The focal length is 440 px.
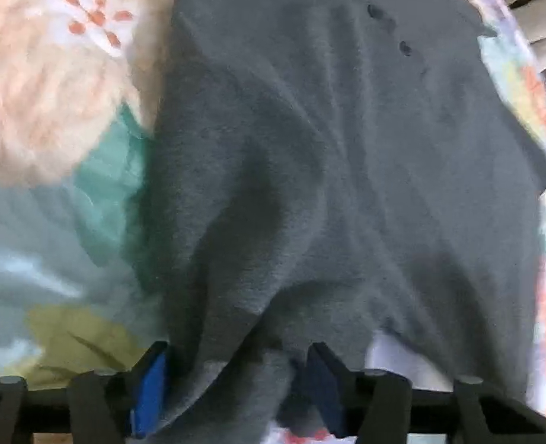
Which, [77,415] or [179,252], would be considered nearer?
[77,415]

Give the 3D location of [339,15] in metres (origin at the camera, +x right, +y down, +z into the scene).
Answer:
(0.047, -0.139, 0.276)

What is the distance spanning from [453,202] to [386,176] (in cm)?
8.1

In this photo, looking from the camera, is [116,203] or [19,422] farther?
[116,203]

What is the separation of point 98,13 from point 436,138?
247mm

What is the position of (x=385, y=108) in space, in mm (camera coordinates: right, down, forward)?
(75, -76, 286)

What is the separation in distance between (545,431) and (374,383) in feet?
0.14

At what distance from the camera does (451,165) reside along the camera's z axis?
32.7cm

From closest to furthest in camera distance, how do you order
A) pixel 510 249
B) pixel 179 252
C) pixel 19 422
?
pixel 19 422 < pixel 179 252 < pixel 510 249

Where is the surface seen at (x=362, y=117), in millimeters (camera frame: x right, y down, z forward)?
(53, -62, 257)

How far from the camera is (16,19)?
6.63 inches

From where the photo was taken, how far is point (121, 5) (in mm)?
204

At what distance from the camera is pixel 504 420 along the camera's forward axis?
81 mm

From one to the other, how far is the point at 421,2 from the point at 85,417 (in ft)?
1.44

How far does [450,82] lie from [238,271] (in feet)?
1.00

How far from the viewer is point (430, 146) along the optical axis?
313 mm

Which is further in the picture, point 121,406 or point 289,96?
point 289,96

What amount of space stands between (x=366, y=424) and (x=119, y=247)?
12.6cm

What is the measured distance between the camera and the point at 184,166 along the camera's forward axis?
0.585ft

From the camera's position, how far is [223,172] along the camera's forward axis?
0.608 ft

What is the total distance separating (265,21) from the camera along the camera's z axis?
23.6 cm

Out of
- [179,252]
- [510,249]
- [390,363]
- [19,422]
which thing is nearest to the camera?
[19,422]

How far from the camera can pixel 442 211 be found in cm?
30.2
